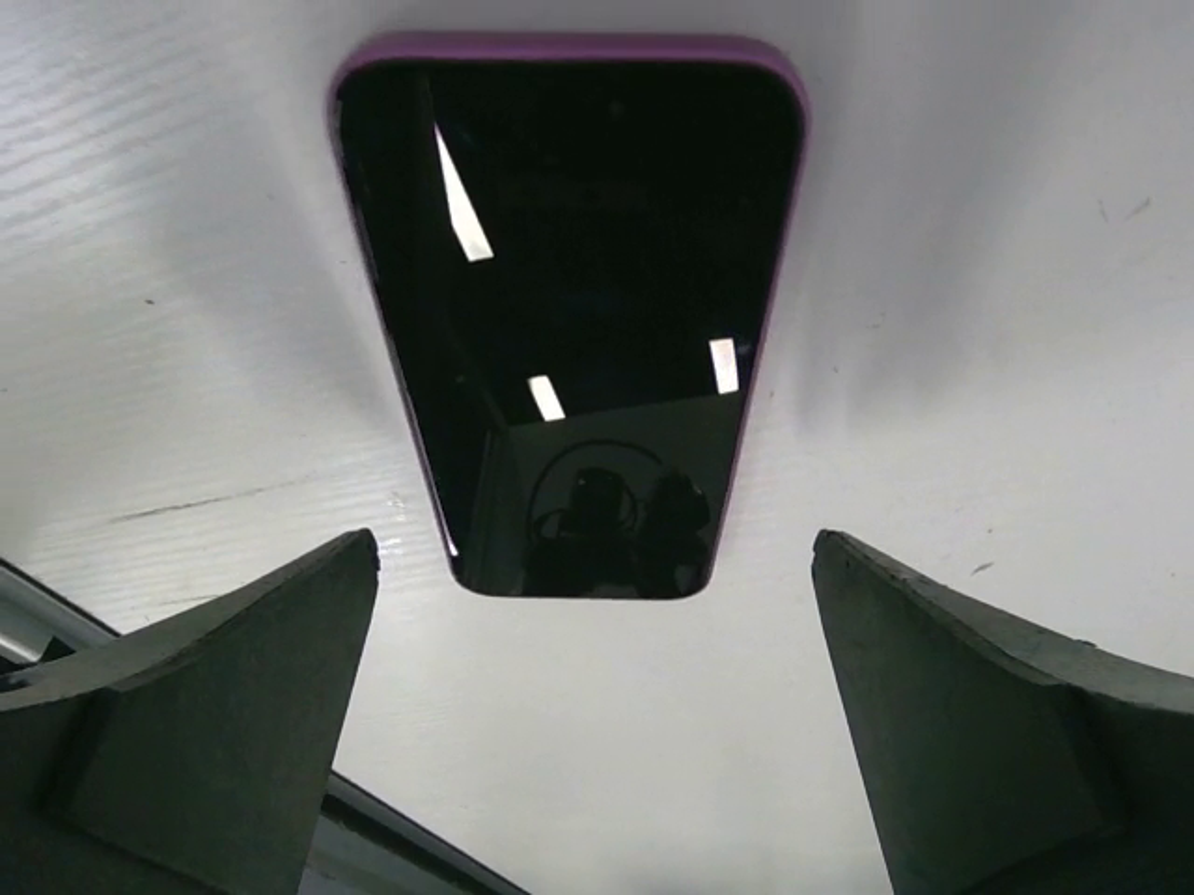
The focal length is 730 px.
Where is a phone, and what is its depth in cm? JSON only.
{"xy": [573, 200], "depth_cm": 11.5}
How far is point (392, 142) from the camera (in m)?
0.108
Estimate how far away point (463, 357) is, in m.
0.140
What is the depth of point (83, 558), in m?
0.208
